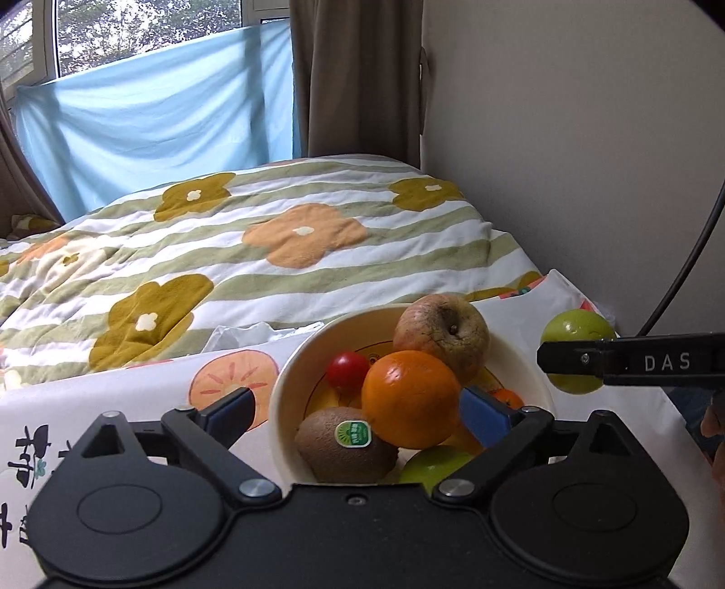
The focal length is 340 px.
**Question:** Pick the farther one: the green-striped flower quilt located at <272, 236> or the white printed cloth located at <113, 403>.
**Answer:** green-striped flower quilt

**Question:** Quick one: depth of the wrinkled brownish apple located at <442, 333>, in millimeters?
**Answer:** 221

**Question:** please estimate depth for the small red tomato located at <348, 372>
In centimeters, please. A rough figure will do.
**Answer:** 24

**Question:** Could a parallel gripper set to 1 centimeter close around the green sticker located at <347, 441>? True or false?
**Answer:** false

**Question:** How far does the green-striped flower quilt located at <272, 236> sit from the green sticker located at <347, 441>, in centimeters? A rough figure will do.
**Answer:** 66

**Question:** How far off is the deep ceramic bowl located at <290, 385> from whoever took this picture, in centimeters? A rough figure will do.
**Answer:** 23

